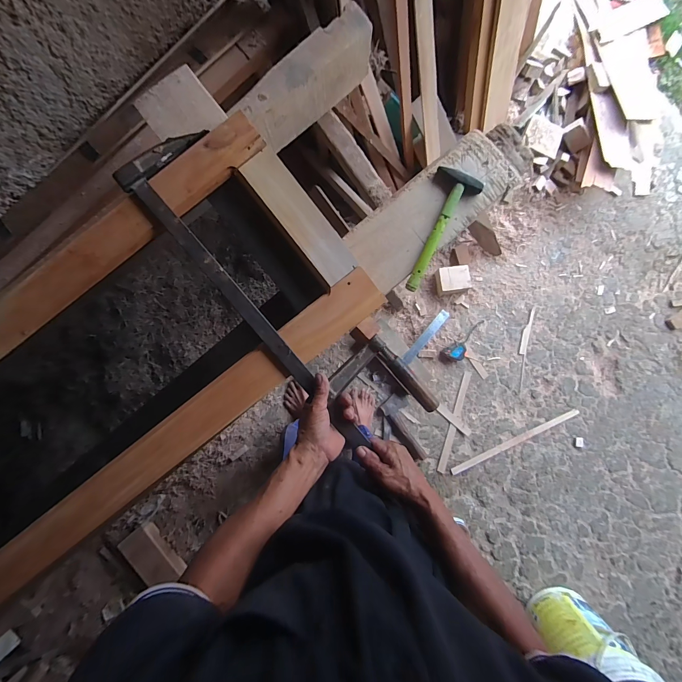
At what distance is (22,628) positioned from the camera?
1.215 meters

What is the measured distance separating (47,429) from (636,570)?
2.253 metres

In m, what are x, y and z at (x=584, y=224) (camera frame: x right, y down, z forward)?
(0.968, -0.462, 1.305)

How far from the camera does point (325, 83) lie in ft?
2.138

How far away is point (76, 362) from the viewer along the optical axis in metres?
1.012

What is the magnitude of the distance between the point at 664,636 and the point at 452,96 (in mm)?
2214

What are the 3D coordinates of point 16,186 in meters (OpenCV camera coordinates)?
(-0.680, -0.323, 0.688)

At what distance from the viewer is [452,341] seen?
1.313 m

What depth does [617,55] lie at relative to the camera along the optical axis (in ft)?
4.125

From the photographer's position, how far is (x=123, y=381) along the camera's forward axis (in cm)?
108.2

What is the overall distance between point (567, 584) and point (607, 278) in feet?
4.004

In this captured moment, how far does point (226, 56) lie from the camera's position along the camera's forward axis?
0.693m

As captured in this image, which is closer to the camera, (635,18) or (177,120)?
(177,120)

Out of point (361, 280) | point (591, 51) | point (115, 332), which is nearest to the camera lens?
point (361, 280)

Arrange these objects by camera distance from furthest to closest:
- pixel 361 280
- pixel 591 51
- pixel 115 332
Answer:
pixel 591 51
pixel 115 332
pixel 361 280

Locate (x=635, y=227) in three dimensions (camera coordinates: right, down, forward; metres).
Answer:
(1.171, -0.451, 1.306)

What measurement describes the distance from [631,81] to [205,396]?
192.2 centimetres

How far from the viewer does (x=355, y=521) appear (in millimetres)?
354

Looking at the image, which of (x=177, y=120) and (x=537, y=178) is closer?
(x=177, y=120)

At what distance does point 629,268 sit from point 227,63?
1.551m

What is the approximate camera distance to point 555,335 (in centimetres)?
131.0

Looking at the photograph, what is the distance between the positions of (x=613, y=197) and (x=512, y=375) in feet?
2.626
